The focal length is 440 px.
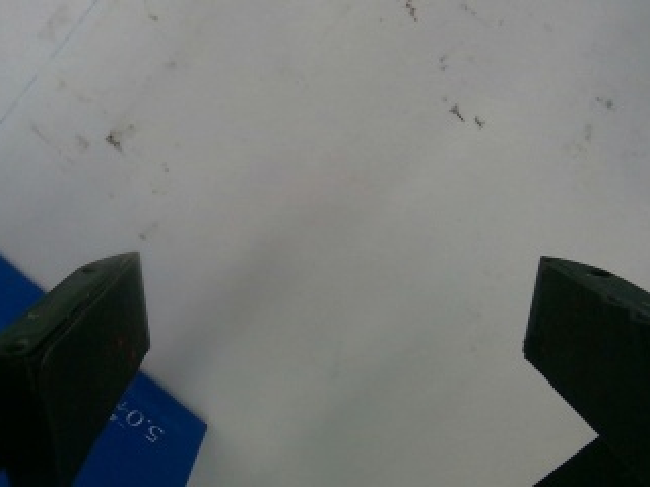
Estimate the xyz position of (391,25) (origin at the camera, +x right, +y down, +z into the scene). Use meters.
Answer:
(0.026, -0.088, 0.180)

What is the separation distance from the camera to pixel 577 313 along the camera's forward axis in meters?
0.084

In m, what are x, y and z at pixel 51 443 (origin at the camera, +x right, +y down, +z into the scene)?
(-0.039, 0.029, 0.060)

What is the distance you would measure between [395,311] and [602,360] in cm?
13.7

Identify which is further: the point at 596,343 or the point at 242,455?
the point at 242,455

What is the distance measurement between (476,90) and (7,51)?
0.632ft

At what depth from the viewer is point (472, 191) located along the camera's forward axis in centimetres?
20.4

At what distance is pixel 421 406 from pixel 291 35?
185 mm

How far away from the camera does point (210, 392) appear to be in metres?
0.214

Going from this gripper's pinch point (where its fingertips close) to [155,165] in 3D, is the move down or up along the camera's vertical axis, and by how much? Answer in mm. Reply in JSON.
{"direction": "up", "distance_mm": 41}

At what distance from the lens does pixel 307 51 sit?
179mm

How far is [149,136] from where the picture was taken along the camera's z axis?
18.1 centimetres

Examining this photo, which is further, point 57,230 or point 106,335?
point 57,230

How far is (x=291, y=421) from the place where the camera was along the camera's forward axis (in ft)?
0.727

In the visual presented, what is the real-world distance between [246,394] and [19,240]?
5.01 inches

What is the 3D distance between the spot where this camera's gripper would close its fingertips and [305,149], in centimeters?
9.0

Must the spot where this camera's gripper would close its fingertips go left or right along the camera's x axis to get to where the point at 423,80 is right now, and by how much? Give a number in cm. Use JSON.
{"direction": "right", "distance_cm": 4.0}

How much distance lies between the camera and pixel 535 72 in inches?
7.61

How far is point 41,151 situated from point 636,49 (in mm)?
256

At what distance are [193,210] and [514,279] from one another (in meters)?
0.153

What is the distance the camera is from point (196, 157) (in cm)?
18.5

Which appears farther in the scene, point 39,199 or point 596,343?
point 39,199

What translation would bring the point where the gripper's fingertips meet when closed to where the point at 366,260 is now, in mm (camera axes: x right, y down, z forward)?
(18, 0, 92)

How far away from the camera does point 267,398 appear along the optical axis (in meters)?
0.217

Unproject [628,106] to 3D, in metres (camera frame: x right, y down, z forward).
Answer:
(0.132, -0.060, 0.203)
